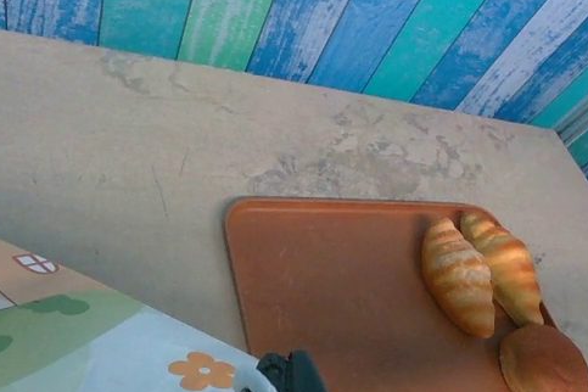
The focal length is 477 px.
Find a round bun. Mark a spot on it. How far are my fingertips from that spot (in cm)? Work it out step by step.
Where the fingertips would meet: at (285, 377), depth ≈ 9.5 cm
Round bun: at (544, 371), depth ≈ 45.9 cm
Ahead = object depth − fingertip depth = 45.9 − 9.5 = 36.4 cm
Right of the fingertips ≈ 25.5 cm
Down from the fingertips ≈ 12.2 cm
Total distance = √(ahead² + right² + down²) = √(36.4² + 25.5² + 12.2²) = 46.1 cm
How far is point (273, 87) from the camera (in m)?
0.625
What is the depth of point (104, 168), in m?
0.451
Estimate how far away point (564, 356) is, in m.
0.472
